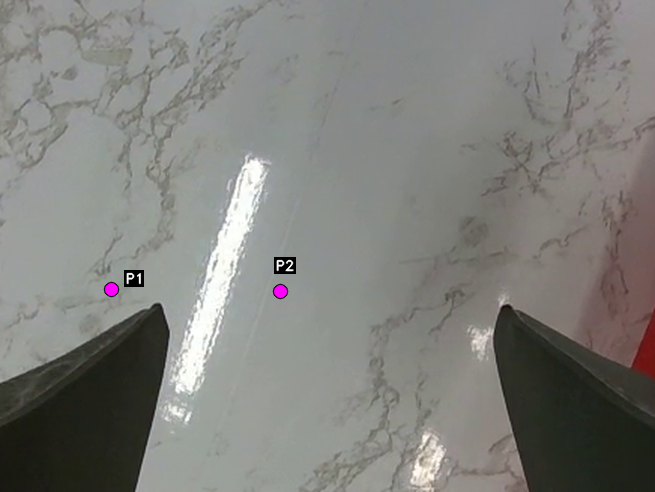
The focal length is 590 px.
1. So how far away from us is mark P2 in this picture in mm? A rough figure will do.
It's roughly 280 mm from the lens.
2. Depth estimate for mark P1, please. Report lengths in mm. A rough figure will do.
Roughly 295 mm from the viewpoint.
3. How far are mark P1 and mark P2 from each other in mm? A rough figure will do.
About 87 mm, straight-line.
